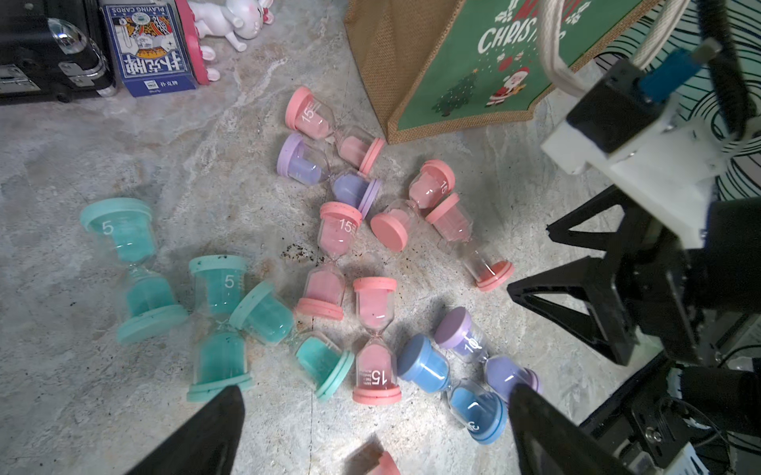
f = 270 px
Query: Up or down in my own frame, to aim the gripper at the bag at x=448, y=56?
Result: Up.
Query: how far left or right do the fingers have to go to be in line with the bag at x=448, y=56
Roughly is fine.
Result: 7 cm right.
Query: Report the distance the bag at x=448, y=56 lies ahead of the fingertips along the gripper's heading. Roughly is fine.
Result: 23 cm.
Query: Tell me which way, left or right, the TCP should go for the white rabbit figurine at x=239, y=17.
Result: Left.
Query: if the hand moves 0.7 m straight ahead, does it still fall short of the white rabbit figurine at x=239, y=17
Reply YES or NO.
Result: NO.
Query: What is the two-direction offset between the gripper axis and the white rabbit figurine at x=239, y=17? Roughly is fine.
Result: 15 cm left / 16 cm up.
